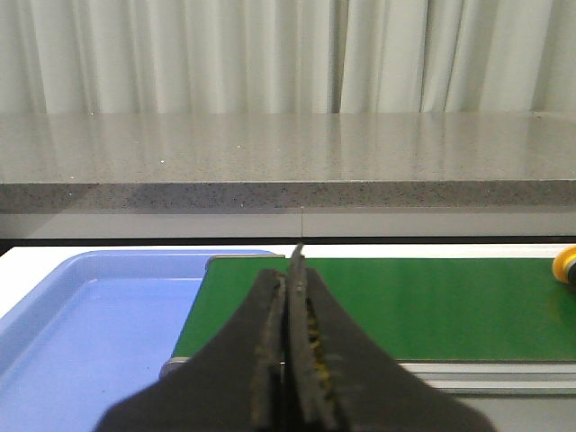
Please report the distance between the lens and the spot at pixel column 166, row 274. About 21.1 in.
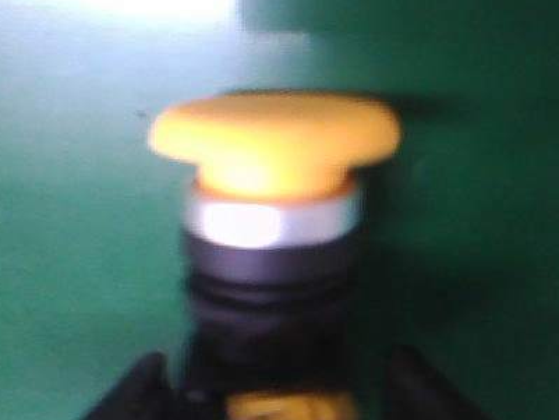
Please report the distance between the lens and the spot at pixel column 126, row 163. About 5.2 in.
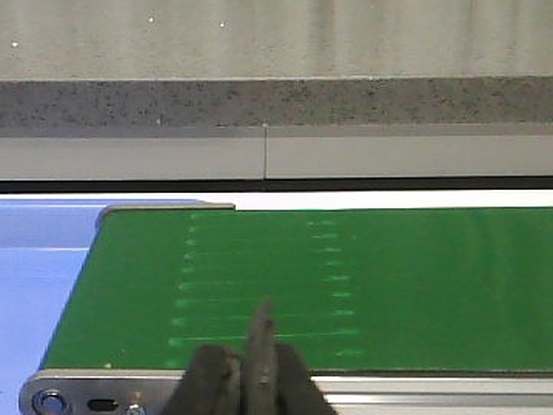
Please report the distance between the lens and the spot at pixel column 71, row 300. About 13.7 in.
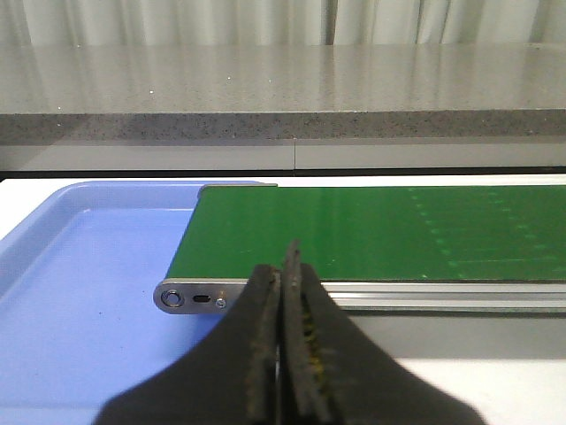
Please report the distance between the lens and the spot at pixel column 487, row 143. About 23.8 in.
